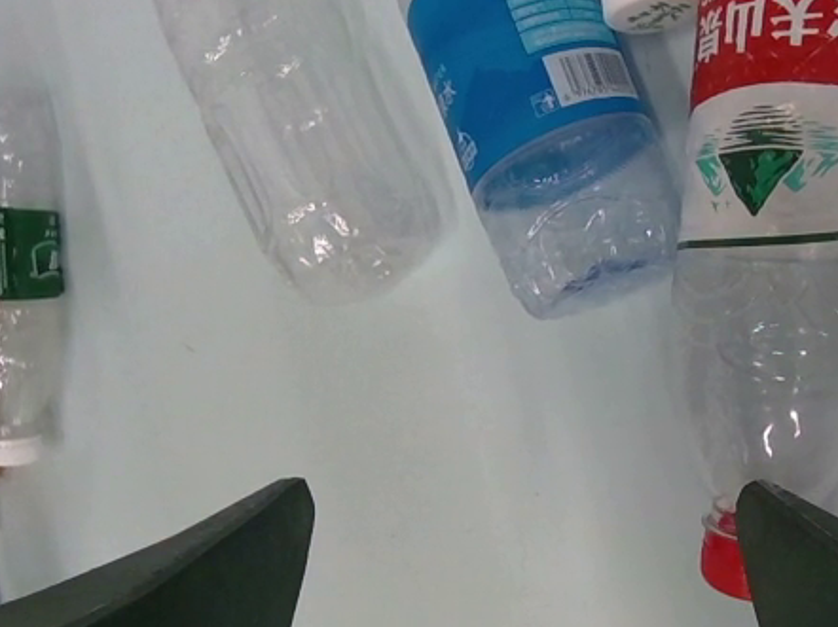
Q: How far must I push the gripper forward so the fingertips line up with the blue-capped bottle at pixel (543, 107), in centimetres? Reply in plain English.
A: For the fingertips to be even with the blue-capped bottle at pixel (543, 107), the arm must advance 12.0 centimetres.
